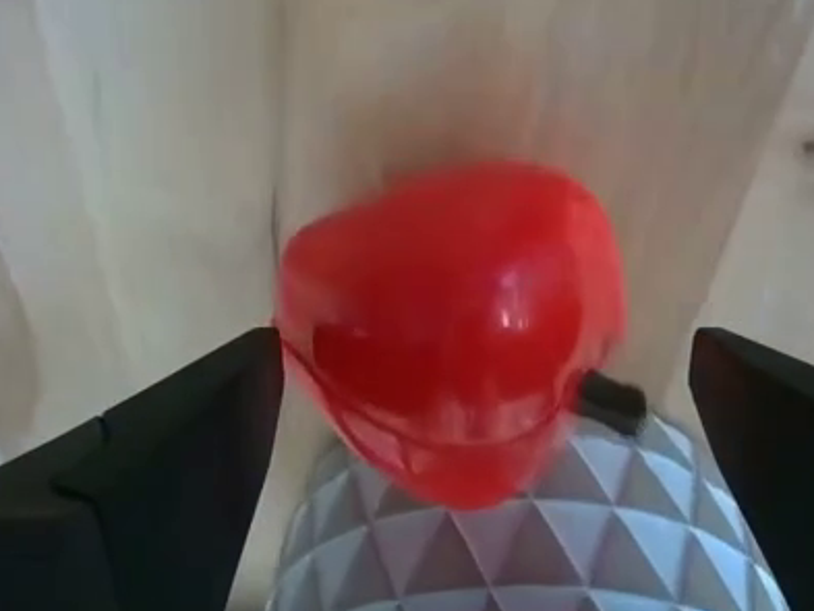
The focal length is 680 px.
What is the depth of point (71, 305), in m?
0.155
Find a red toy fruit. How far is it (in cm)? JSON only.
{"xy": [456, 328], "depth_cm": 9.5}
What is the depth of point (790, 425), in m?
0.083
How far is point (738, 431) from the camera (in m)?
0.094
